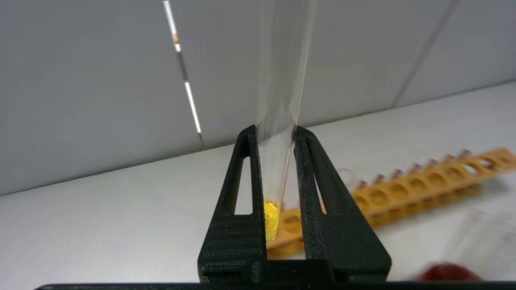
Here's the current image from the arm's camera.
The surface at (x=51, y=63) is 22 cm above the table.
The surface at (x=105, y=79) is 18 cm above the table.
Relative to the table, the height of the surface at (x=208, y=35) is 22 cm.
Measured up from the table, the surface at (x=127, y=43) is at 23 cm.
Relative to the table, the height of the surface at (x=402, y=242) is 0 cm.
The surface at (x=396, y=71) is 10 cm above the table.
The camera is 39 cm above the table.
